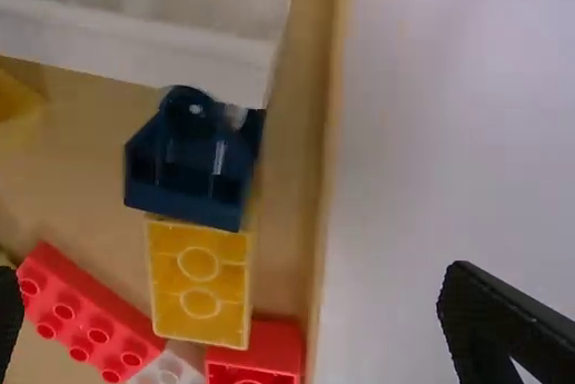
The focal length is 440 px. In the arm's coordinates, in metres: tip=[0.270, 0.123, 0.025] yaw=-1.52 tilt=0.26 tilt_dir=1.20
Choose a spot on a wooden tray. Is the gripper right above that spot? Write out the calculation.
Wooden tray: at (326, 184)
Going straight down, the gripper lands at: (258, 212)
Offset right in the picture: about 0.019 m
Offset up in the picture: about 0.002 m
Picture right, in the arm's axes = (cos(yaw), sin(yaw)) = (cos(-1.52), sin(-1.52)) = (0.051, -0.999)
Picture up, in the arm's axes = (-sin(yaw), cos(yaw)) = (0.999, 0.051)
Move = offset right * picture right + offset up * picture up = 0.019 * (0.051, -0.999) + 0.002 * (0.999, 0.051) = (0.003, -0.019) m
New position = tip + move = (0.270, 0.123) + (0.003, -0.019) = (0.273, 0.104) m
Length of the move = sqrt(0.003^2 + (-0.019)^2) = 0.019 m
Lined up (within 0.02 m)? 0.019 < 0.02, so yes
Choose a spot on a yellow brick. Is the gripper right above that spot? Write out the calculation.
Yellow brick: at (199, 288)
Going straight down, the gripper lands at: (258, 212)
Offset right in the picture: about -0.017 m
Offset up in the picture: about -0.028 m
Picture right, in the arm's axes = (cos(yaw), sin(yaw)) = (cos(-1.52), sin(-1.52)) = (0.051, -0.999)
Picture up, in the arm's axes = (-sin(yaw), cos(yaw)) = (0.999, 0.051)
Move = offset right * picture right + offset up * picture up = -0.017 * (0.051, -0.999) + (-0.028) * (0.999, 0.051) = (-0.029, 0.016) m
New position = tip + move = (0.270, 0.123) + (-0.029, 0.016) = (0.241, 0.139) m
Length of the move = sqrt((-0.029)^2 + 0.016^2) = 0.033 m
Lined up (within 0.02 m)? 0.033 >= 0.02, so no
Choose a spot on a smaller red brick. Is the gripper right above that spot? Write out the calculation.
Smaller red brick: at (255, 360)
Going straight down, the gripper lands at: (258, 212)
Offset right in the picture: about 0.000 m
Offset up in the picture: about -0.060 m
Picture right, in the arm's axes = (cos(yaw), sin(yaw)) = (cos(-1.52), sin(-1.52)) = (0.051, -0.999)
Picture up, in the arm's axes = (-sin(yaw), cos(yaw)) = (0.999, 0.051)
Move = offset right * picture right + offset up * picture up = 0.000 * (0.051, -0.999) + (-0.060) * (0.999, 0.051) = (-0.060, -0.003) m
New position = tip + move = (0.270, 0.123) + (-0.060, -0.003) = (0.210, 0.120) m
Length of the move = sqrt((-0.060)^2 + (-0.003)^2) = 0.060 m
Lined up (within 0.02 m)? 0.060 >= 0.02, so no
